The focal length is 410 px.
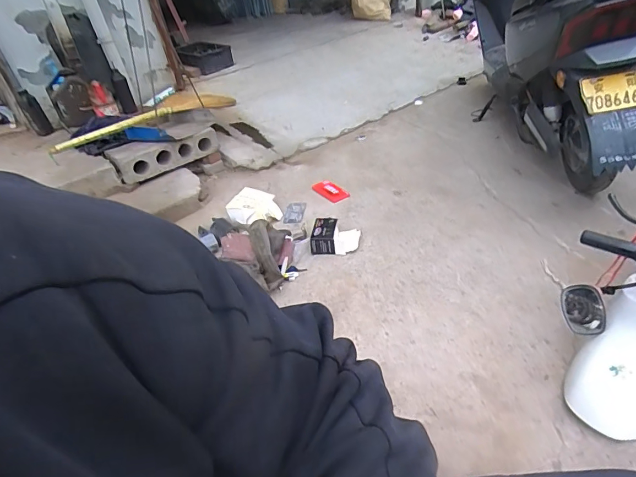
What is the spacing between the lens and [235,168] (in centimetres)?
201.9

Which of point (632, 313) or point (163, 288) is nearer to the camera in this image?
point (163, 288)

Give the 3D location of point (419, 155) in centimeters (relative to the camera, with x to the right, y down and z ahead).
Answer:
(47.1, -38.5, 186.9)

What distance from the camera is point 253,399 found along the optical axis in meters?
0.204

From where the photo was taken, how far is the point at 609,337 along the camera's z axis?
86.3 cm

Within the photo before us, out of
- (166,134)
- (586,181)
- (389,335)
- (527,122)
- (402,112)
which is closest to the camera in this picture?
(389,335)

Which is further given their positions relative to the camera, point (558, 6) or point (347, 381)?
point (558, 6)

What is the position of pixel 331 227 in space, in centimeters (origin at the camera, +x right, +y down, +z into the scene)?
(4.8, -3.9, 141.2)

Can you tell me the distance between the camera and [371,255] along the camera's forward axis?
1.362 meters

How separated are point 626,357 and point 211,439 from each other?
95.4cm

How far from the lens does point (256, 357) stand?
0.693ft

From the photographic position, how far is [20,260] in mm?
140

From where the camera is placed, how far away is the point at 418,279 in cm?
125.4

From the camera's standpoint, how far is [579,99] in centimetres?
129.0

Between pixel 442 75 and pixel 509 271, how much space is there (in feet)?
5.844

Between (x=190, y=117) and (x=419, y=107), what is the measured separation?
1.239 m

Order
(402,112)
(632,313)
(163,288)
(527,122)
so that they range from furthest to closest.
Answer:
(402,112)
(527,122)
(632,313)
(163,288)

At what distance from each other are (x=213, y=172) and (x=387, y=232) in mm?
1000

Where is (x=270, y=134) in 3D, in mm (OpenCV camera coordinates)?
(-250, -548, 2164)

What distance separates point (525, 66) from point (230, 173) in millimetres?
1358

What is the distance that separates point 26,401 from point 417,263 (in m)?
1.249

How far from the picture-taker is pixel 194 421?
177 millimetres

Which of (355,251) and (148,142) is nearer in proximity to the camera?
(355,251)
